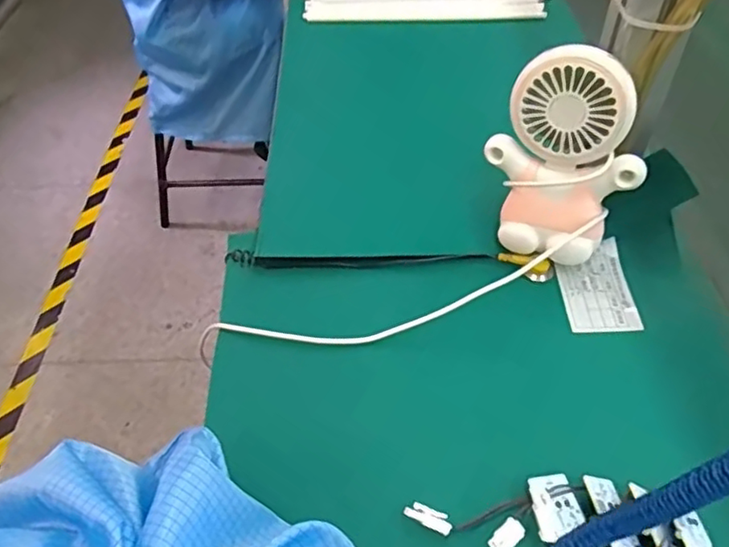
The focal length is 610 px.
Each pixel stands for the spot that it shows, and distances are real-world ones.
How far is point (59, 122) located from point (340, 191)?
1700mm

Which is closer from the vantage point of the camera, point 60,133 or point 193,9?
point 193,9

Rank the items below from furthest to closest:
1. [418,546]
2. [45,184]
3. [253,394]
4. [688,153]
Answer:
1. [45,184]
2. [688,153]
3. [253,394]
4. [418,546]

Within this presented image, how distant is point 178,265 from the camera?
1.593 m

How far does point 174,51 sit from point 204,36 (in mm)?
90

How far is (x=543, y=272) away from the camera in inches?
18.93

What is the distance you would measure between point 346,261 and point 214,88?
92.2 centimetres

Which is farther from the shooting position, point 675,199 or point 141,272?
point 141,272

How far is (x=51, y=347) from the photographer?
1376 mm

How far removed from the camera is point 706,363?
0.416 metres

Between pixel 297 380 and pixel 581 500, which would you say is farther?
pixel 297 380

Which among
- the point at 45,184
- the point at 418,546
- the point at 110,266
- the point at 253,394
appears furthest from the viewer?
the point at 45,184

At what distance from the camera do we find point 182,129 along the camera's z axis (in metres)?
1.448

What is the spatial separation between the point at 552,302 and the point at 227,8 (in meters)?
0.944

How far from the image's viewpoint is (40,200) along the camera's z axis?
173.1 centimetres

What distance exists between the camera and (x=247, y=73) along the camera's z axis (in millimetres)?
1256

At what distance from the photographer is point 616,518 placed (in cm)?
20.9

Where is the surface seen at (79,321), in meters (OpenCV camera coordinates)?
(-0.669, 0.112, 1.419)

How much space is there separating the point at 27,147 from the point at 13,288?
597mm

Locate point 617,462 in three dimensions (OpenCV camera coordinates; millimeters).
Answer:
(150, 112, 365)

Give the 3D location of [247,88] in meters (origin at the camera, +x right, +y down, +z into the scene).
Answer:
(-0.248, -0.391, 1.284)

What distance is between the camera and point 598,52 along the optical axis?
0.390m

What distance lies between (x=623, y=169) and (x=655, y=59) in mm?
71
